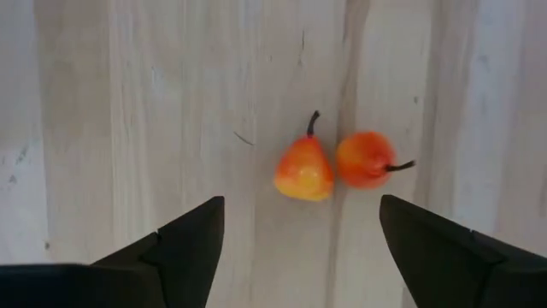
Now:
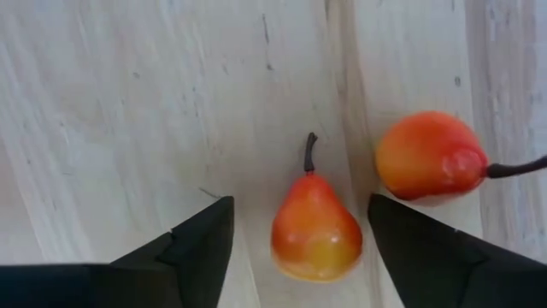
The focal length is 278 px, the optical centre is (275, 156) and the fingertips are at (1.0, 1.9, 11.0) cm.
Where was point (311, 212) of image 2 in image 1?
[305, 156]
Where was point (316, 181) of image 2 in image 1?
[312, 141]
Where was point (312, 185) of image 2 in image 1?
[309, 143]
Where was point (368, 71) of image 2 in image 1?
[361, 83]
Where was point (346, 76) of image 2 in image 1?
[347, 83]
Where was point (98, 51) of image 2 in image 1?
[191, 28]
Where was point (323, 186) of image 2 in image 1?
[316, 145]
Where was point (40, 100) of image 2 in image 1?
[143, 50]
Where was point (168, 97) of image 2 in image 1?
[229, 68]
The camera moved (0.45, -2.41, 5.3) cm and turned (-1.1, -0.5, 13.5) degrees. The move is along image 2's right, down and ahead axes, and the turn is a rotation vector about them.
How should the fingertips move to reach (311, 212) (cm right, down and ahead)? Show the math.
In image 1: (305, 156)
Lens distortion: small
Without the rotation = (305, 156) rotated by (1.1, 0.5, -13.5) degrees = (306, 143)
Disparity in y = 143 − 212 = -69 px
Pixels from centre = 143 − 156 = -13 px
Depth = (focal length × move down − pixels from centre × move ahead) / disparity = (278 × (-2.41) − (-13) × 5.3) / (-69) = (-669.98 − (-68.9)) / (-69) = -601.08 / (-69) = 8.7 cm
Right of the camera = (x − centre x) × depth / focal length = (311 − 275) × 8.7 / 278 = 1.1 cm
Down from the camera = (y − centre y) × depth / focal length = (212 − 156) × 8.7 / 278 = 1.8 cm
From the fingertips = (right, down, depth) − fingertips = (1.1, 1.8, 8.7) − (1.0, 1.9, 11.0) = (0.1, -0.1, -2.3) cm
Is that point where the fingertips would close? yes
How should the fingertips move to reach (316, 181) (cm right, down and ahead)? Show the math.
In image 1: (312, 141)
Lens distortion: small
Without the rotation = (312, 141) rotated by (1.1, 0.5, -13.5) degrees = (309, 127)
Disparity in y = 127 − 181 = -54 px
Pixels from centre = 127 − 156 = -29 px
Depth = (focal length × move down − pixels from centre × move ahead) / disparity = (278 × (-2.41) − (-29) × 5.3) / (-54) = (-669.98 − (-153.7)) / (-54) = -516.28 / (-54) = 9.6 cm
Right of the camera = (x − centre x) × depth / focal length = (316 − 275) × 9.6 / 278 = 1.4 cm
Down from the camera = (y − centre y) × depth / focal length = (181 − 156) × 9.6 / 278 = 0.9 cm
From the fingertips = (right, down, depth) − fingertips = (1.4, 0.9, 9.6) − (1.0, 1.9, 11.0) = (0.4, -1.0, -1.4) cm
Is that point where the fingertips would close? maybe
